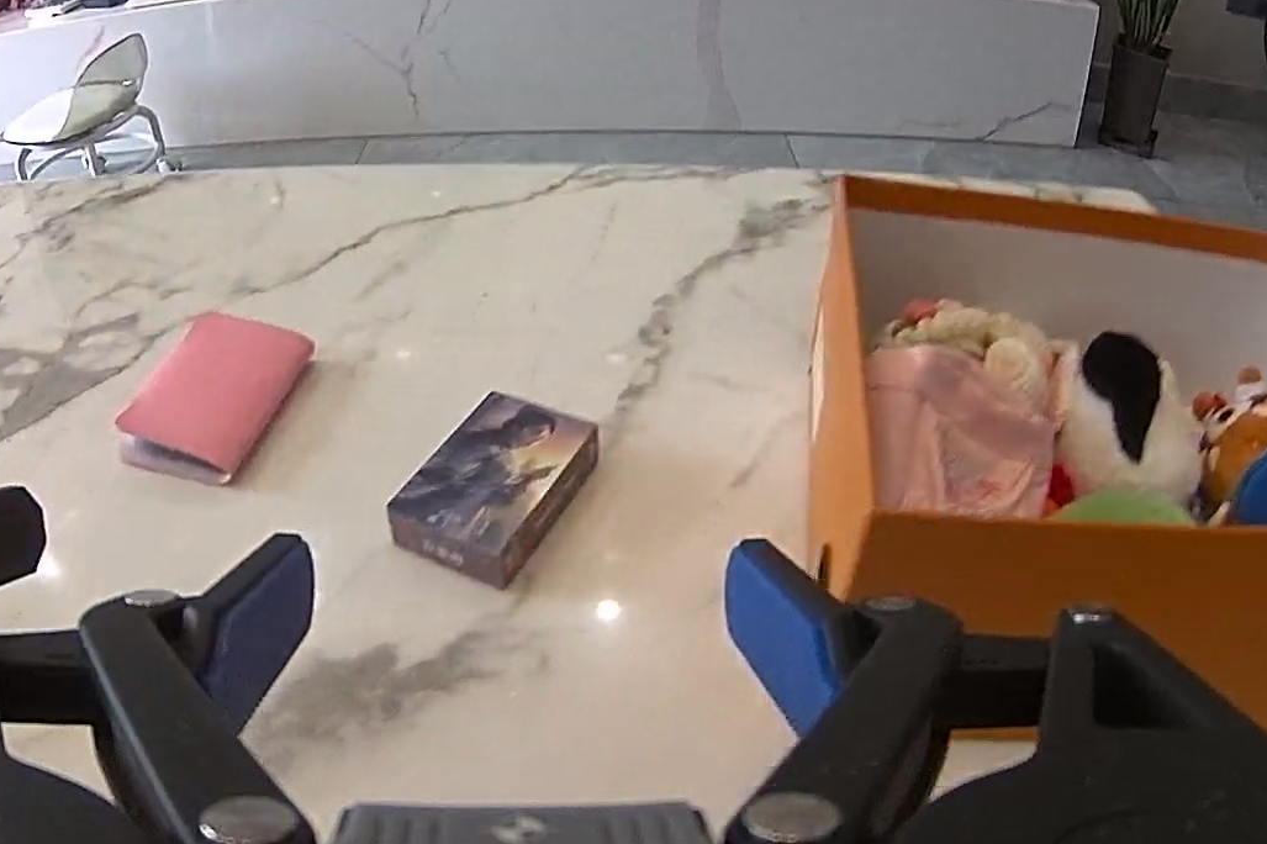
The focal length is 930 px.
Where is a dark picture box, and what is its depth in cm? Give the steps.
Position in the image: (501, 480)
Endpoints: (442, 445), (550, 524)
Span in pixels = √((550 − 442)² + (524 − 445)²) = 134 px
True span ≈ 5.9 cm
Distance from the camera = focal length × true span ÷ span in pixels = 930 × 5.9 ÷ 134 = 40.9 cm
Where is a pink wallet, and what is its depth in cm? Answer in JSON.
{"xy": [214, 396], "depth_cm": 44.7}
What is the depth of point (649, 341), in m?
0.499
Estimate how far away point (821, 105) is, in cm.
161.1
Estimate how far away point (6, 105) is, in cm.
171.8
